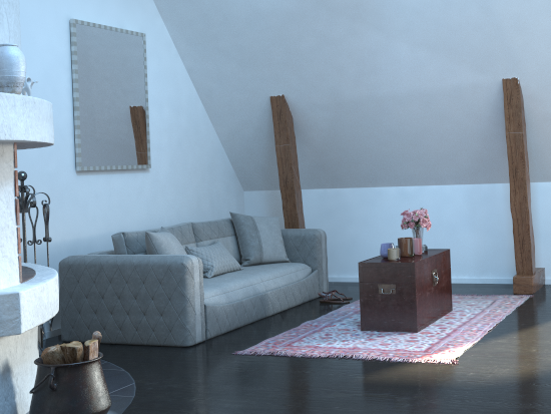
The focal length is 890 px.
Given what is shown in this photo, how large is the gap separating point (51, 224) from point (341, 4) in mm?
2935

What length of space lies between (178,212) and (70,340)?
212cm

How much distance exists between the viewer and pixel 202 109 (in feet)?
28.8

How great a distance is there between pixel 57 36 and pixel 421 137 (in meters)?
3.33

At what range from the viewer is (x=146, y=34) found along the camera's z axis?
26.1 feet

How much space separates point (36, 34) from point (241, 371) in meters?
3.07

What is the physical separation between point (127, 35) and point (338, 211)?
2781 mm

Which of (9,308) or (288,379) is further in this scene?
(288,379)

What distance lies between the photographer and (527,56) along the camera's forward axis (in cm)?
718

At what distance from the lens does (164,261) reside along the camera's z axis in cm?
618

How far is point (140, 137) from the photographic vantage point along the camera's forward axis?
781 cm

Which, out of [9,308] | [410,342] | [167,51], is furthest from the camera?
[167,51]

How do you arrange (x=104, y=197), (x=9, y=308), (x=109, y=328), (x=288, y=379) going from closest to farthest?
(x=9, y=308) < (x=288, y=379) < (x=109, y=328) < (x=104, y=197)

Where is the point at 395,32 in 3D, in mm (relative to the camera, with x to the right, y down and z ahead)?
(1016, -1482, 7442)

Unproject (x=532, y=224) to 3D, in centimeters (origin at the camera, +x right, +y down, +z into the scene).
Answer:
(227, 15, 771)

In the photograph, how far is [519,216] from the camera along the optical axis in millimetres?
7610

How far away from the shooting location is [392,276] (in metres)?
6.23

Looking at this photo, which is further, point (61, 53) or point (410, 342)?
point (61, 53)

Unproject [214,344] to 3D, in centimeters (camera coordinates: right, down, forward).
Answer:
(-41, 94, 619)

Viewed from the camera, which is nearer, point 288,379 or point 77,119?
point 288,379

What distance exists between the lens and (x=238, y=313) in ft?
22.1

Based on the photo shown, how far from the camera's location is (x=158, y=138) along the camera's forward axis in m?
8.10

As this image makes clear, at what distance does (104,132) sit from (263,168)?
2.21 meters
